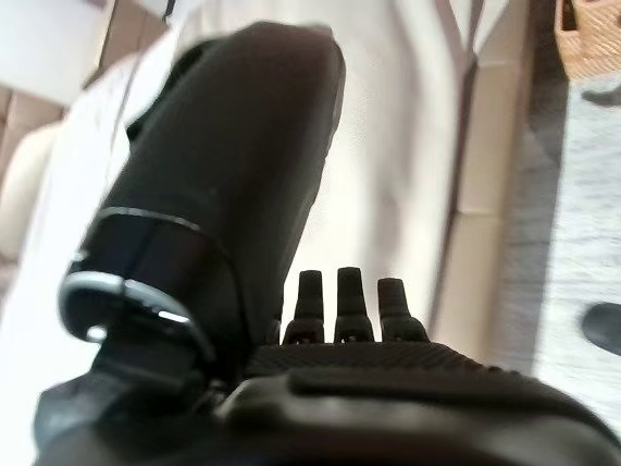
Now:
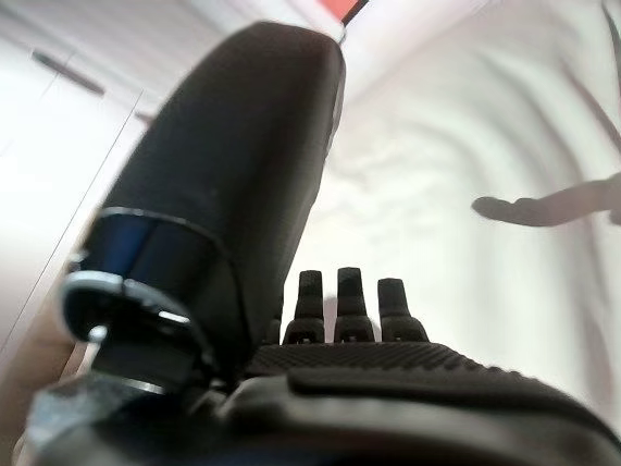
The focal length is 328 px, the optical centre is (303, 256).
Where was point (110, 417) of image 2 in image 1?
on the gripper
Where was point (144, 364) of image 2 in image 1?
on the gripper
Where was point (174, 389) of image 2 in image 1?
on the gripper
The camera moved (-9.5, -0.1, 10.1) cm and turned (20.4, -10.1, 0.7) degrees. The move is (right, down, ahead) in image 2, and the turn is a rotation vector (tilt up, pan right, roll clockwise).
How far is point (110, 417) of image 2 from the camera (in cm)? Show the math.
In image 1: it moves with the camera, so can't triangulate
Depth by eye ≈ 5.3 cm
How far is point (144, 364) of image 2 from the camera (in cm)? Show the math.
In image 1: it moves with the camera, so can't triangulate
Depth by eye ≈ 5.4 cm
